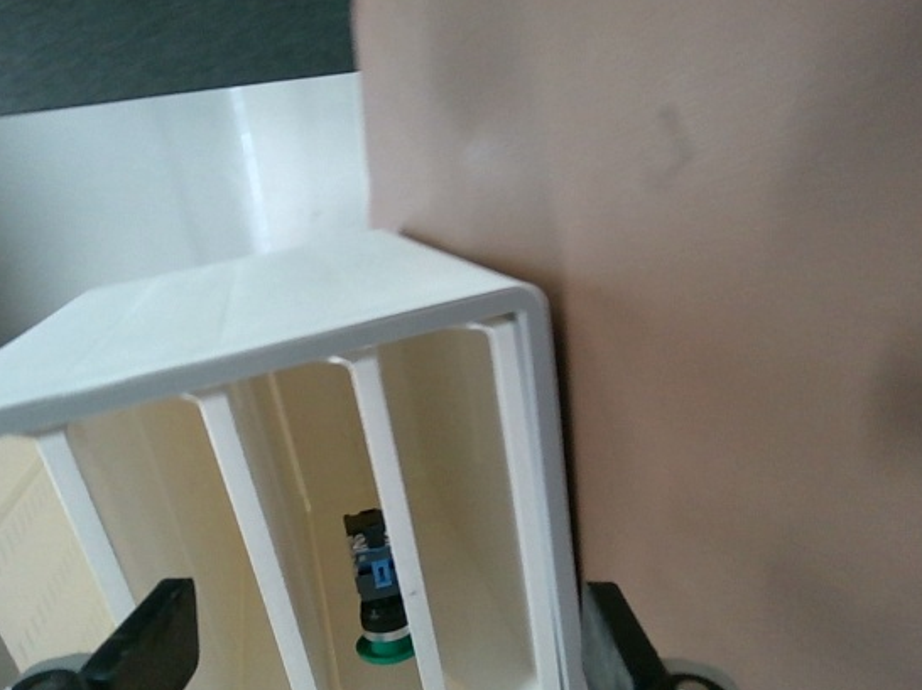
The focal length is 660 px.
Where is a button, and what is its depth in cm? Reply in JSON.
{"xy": [377, 609], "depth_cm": 35.3}
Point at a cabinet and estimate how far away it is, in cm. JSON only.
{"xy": [291, 321], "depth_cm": 30.7}
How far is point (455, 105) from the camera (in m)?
0.390
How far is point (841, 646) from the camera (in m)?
0.177
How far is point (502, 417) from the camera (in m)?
0.329
